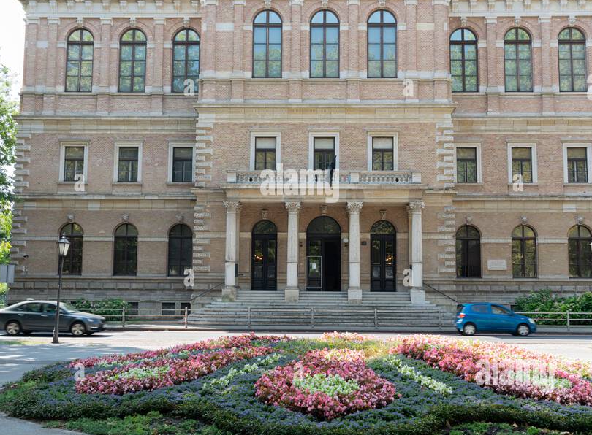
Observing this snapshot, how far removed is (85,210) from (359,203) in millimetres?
16479

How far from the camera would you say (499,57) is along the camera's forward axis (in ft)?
125

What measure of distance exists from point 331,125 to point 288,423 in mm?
27828

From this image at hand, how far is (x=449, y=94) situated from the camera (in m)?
34.8

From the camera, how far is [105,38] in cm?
3858

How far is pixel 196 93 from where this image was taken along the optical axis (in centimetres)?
3835

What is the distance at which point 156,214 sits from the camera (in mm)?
37205

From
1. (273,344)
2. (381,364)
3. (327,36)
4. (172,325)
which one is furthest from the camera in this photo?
(327,36)

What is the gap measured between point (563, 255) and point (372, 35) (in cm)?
1671

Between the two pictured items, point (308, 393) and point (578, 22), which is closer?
point (308, 393)

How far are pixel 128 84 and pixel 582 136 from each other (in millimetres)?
27450

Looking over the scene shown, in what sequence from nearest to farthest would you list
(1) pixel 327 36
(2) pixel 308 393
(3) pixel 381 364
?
(2) pixel 308 393
(3) pixel 381 364
(1) pixel 327 36

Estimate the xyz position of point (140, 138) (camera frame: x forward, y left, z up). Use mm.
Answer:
(37965, 9314, 4758)

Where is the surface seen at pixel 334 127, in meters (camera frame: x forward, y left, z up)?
(35.02, -2.13, 5.01)

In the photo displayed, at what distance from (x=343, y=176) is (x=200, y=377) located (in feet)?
75.9

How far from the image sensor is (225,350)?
44.0 ft

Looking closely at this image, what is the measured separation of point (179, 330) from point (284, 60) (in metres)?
16.3

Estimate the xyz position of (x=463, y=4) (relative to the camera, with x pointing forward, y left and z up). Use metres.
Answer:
(38.35, -10.16, 12.95)

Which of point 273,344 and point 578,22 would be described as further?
point 578,22

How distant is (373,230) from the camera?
113 feet

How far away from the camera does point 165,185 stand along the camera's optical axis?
123ft

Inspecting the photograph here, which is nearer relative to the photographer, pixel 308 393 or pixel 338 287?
pixel 308 393

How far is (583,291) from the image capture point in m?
35.7
